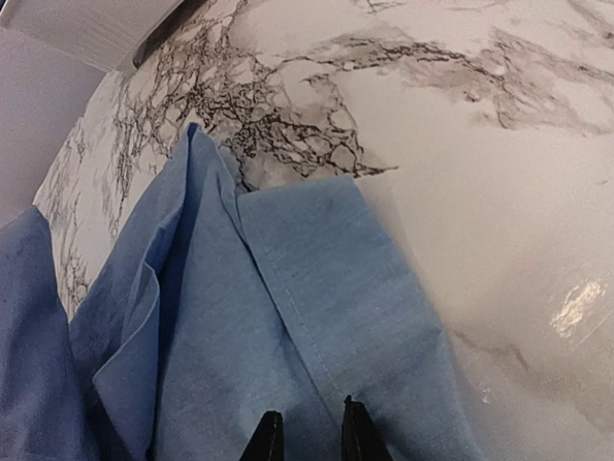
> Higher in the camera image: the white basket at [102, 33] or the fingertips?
the white basket at [102, 33]
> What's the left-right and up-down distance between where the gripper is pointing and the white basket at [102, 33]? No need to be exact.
left by 8 inches; up by 6 inches
